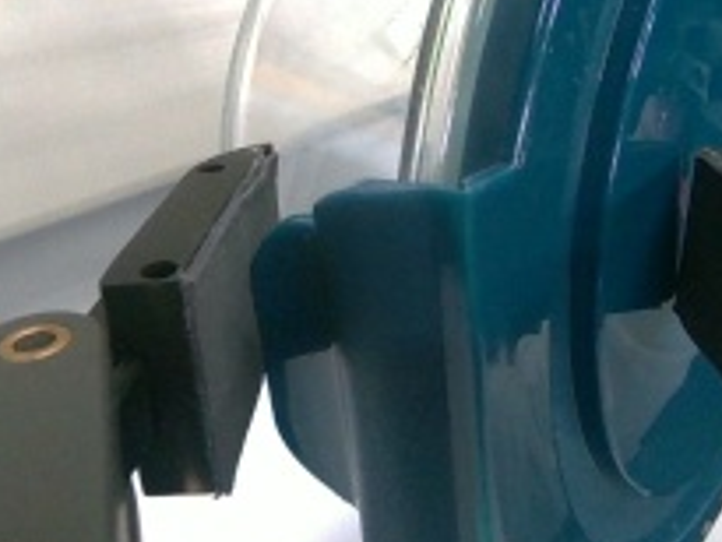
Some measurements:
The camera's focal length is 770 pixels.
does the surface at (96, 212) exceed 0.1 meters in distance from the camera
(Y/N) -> Y.
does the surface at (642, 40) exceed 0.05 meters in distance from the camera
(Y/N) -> Y.
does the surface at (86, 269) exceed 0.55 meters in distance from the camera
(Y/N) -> N.
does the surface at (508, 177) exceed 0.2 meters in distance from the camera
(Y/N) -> N.
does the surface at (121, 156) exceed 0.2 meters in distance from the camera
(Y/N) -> Y.
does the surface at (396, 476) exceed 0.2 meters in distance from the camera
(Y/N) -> N.
